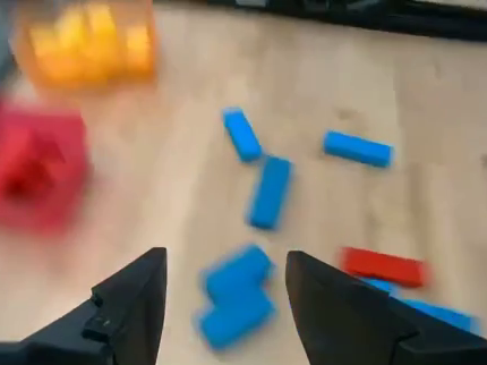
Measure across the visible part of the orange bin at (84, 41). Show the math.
Real size ≈ 18.6 cm
Opposite edges: (13, 45), (155, 45)
Apparent size = 155 - 13 = 142 px
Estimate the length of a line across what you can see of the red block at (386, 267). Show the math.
Real size ≈ 7.5 cm
Opposite edges: (342, 259), (422, 275)
Apparent size = sqrt((422 - 342)^2 + (275 - 259)^2) = 82 px
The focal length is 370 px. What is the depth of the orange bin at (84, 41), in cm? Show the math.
Distance from the camera = focal length * real size / apparent size = 370 * 18.6 / 142 = 48.5 cm
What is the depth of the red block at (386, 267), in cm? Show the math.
Distance from the camera = focal length * real size / apparent size = 370 * 7.5 / 82 = 33.8 cm
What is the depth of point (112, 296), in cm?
7.5
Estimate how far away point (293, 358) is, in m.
0.31
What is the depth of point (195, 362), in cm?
31.2
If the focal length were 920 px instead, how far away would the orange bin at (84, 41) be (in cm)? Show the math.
Distance from the camera = focal length * real size / apparent size = 920 * 18.6 / 142 = 120.5 cm
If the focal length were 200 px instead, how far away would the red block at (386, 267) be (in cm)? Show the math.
Distance from the camera = focal length * real size / apparent size = 200 * 7.5 / 82 = 18.3 cm
